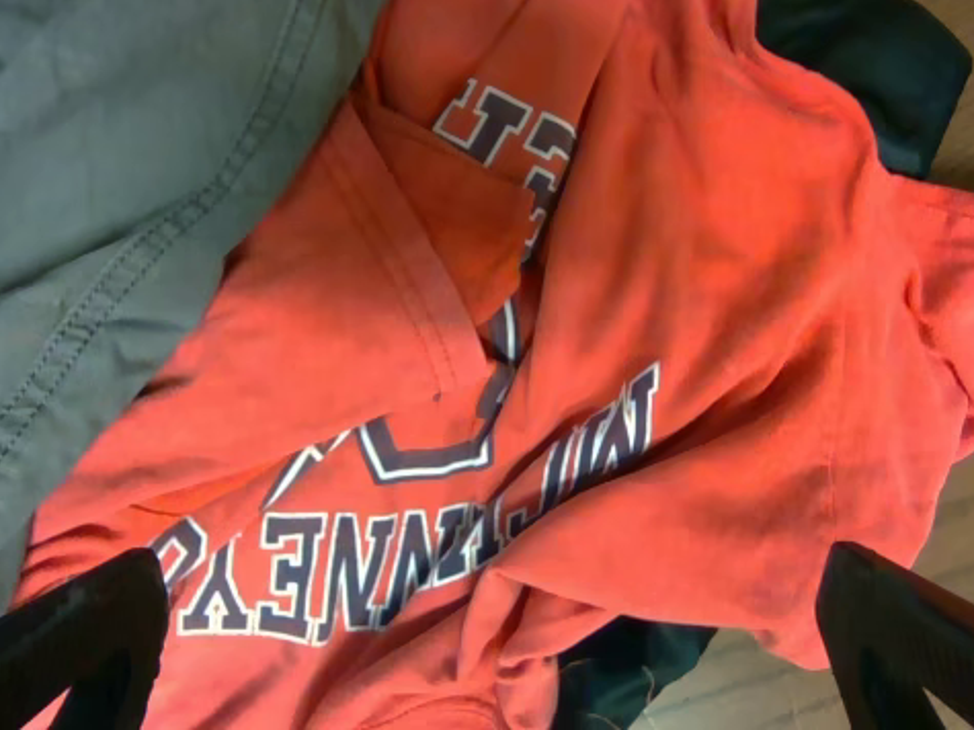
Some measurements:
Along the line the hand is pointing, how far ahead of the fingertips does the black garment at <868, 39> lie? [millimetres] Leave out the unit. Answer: 200
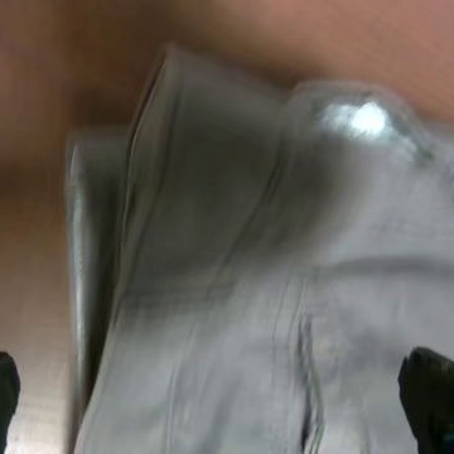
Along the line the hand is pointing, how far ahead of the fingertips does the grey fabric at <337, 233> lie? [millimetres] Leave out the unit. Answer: 126
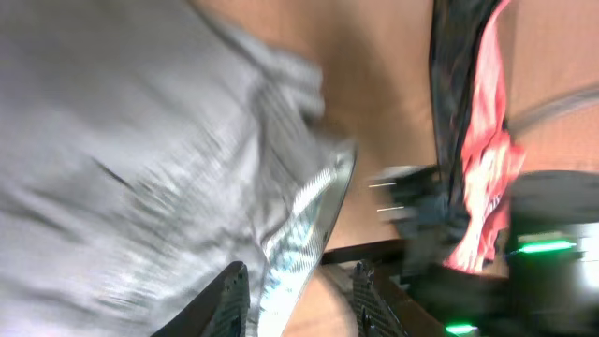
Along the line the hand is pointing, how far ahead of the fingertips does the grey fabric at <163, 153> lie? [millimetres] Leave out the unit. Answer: 162
